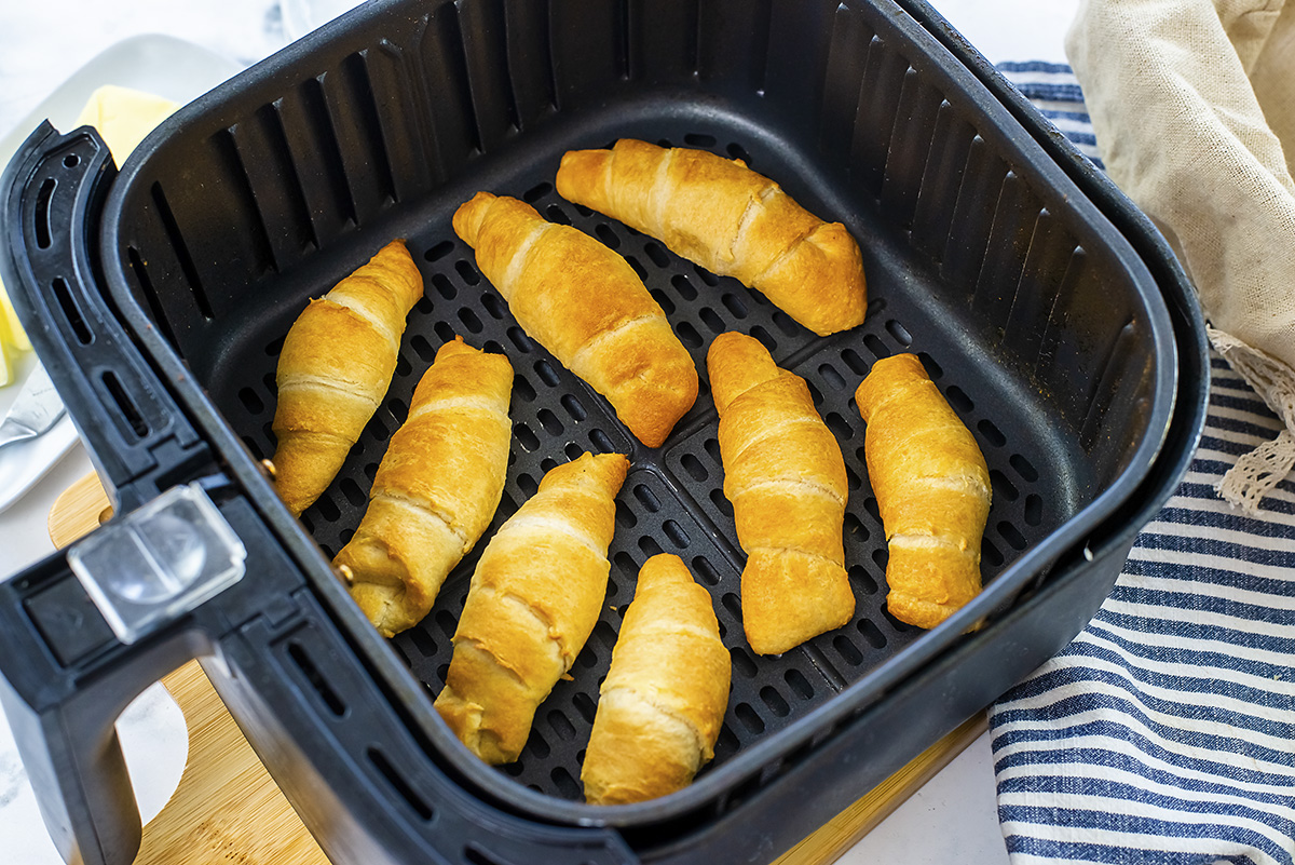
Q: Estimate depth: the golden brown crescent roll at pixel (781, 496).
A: 57.4 cm
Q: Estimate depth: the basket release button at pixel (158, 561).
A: 46.4 cm
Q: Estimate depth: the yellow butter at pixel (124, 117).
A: 67.8 cm
